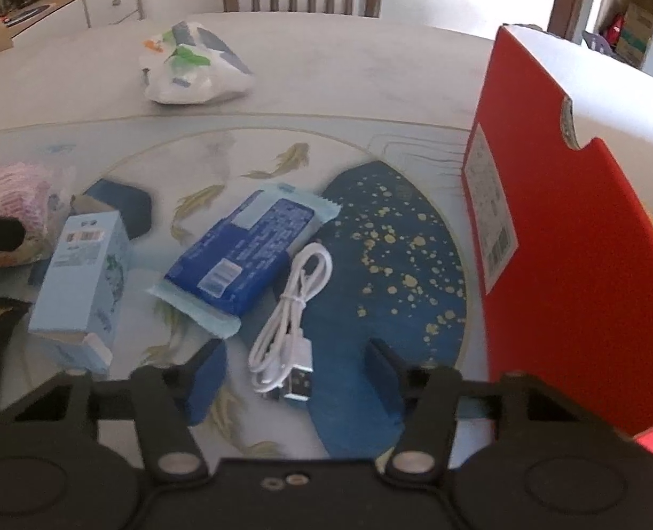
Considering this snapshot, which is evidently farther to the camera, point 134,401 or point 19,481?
point 134,401

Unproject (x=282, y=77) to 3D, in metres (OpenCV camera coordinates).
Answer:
(-0.039, -0.173, 0.337)

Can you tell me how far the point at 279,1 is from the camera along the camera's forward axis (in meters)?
0.970

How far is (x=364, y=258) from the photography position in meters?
0.207

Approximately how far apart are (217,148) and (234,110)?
5.3 cm

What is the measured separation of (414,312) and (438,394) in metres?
0.108

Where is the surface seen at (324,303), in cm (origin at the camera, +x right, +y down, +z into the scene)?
(-0.1, 1.8, 18.8)

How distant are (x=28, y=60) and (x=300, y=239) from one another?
56.7 centimetres

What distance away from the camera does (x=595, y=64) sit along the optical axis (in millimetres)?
178

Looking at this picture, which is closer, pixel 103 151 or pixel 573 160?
pixel 573 160

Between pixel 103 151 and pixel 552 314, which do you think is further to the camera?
pixel 103 151

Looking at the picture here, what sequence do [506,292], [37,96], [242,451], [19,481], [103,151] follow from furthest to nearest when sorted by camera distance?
[37,96] → [103,151] → [506,292] → [242,451] → [19,481]

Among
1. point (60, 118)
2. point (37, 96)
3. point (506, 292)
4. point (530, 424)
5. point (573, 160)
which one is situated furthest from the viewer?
point (37, 96)

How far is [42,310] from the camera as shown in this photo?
137 millimetres

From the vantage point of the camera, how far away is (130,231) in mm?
209

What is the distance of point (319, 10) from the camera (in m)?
0.989

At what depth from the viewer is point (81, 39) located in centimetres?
44.5

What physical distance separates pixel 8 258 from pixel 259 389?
0.162m

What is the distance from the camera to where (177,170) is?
0.245 meters

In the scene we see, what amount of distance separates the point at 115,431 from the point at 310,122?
0.243 m

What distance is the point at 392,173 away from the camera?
253mm

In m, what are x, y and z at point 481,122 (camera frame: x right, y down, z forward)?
(0.093, -0.083, 0.213)

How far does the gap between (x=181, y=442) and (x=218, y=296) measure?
112mm
